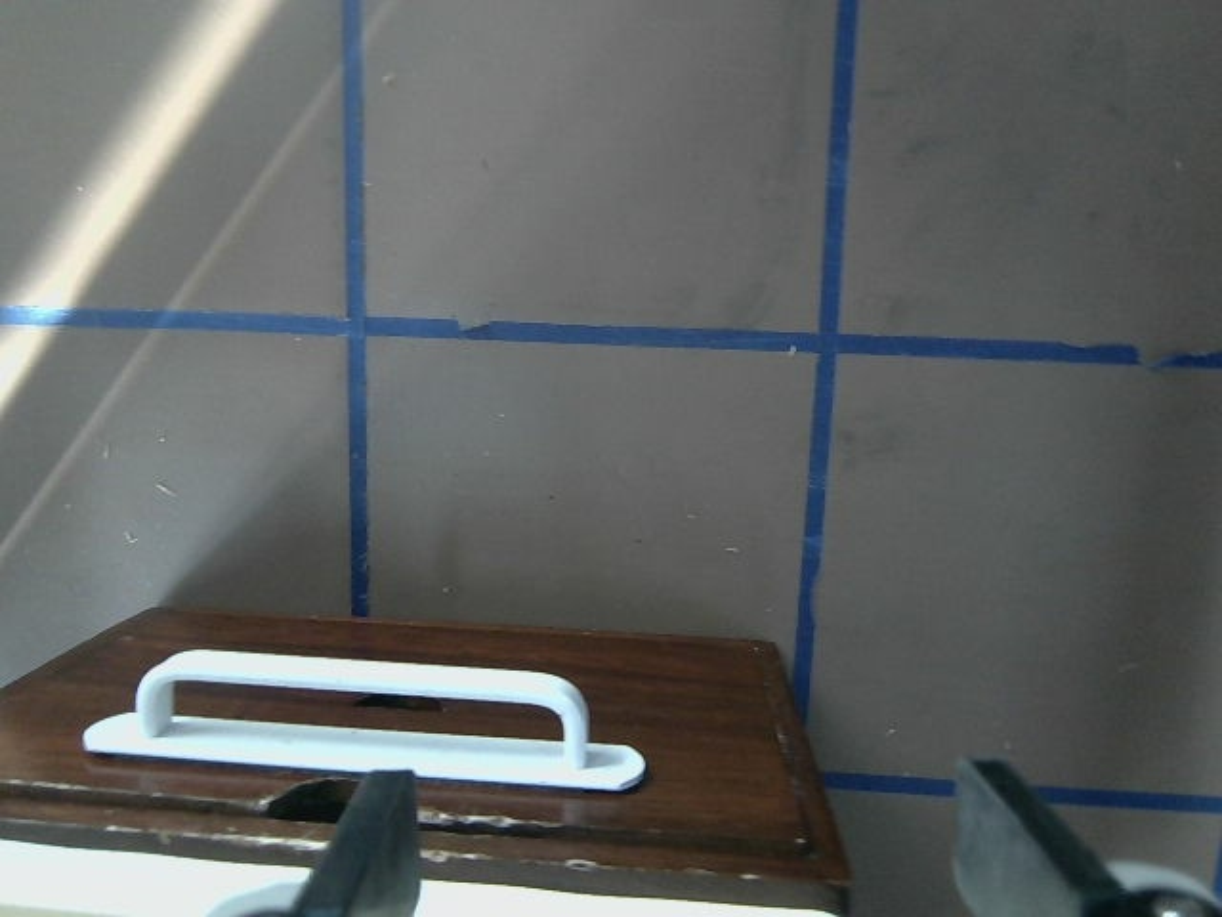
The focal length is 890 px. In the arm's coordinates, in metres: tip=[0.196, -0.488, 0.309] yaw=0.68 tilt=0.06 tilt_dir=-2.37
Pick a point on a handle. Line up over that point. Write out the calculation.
Handle: at (503, 686)
Going straight down, the gripper lands at: (676, 509)
Error right in the picture ≈ -0.065 m
Error up in the picture ≈ -0.042 m
Picture right, in the arm's axes = (cos(yaw), sin(yaw)) = (cos(0.68), sin(0.68)) = (0.778, 0.629)
Picture up, in the arm's axes = (-sin(yaw), cos(yaw)) = (-0.629, 0.778)
Move = error right · picture right + error up · picture up = -0.065 · (0.778, 0.629) + (-0.042) · (-0.629, 0.778) = (-0.024, -0.074) m
Target = tip + move = (0.196, -0.488) + (-0.024, -0.074) = (0.172, -0.562) m
Length of the move = √((-0.024)² + (-0.074)²) = 0.078 m
Lined up already (within 0.02 m)? 0.078 ≥ 0.02, so no
